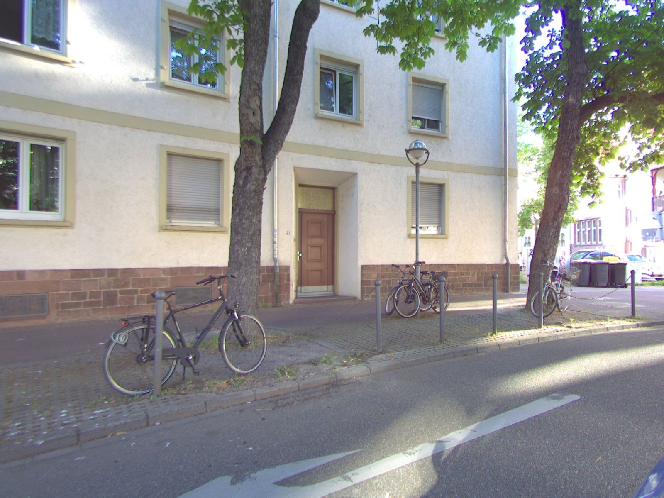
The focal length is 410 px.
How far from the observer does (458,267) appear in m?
12.7

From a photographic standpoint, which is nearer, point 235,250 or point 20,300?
point 235,250

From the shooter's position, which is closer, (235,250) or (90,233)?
(235,250)

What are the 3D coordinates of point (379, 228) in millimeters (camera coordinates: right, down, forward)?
(1367, -567, 11717)

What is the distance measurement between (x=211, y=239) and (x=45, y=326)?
338cm

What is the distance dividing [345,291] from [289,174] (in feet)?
11.5

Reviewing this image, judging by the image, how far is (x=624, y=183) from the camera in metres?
38.6

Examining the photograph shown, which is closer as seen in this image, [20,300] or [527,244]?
[20,300]

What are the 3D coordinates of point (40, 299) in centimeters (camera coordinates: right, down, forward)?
(-532, 89, 784)

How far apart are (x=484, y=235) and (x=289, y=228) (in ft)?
21.4

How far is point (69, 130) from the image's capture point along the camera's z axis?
808 centimetres

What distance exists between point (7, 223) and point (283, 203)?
17.7 feet

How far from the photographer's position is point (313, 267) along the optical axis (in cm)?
1161

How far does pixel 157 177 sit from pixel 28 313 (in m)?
3.36

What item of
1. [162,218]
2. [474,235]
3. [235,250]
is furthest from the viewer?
[474,235]

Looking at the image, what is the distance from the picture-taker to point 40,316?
779 centimetres

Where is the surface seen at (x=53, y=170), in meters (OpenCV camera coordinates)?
(-5.55, -1.52, 8.50)

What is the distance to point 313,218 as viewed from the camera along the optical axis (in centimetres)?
1162

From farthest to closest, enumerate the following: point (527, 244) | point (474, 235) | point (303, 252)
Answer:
point (527, 244), point (474, 235), point (303, 252)

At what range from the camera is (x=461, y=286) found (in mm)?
12659

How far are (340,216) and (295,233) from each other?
1585mm

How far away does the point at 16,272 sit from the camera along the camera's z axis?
760cm

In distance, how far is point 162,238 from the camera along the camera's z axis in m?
9.01
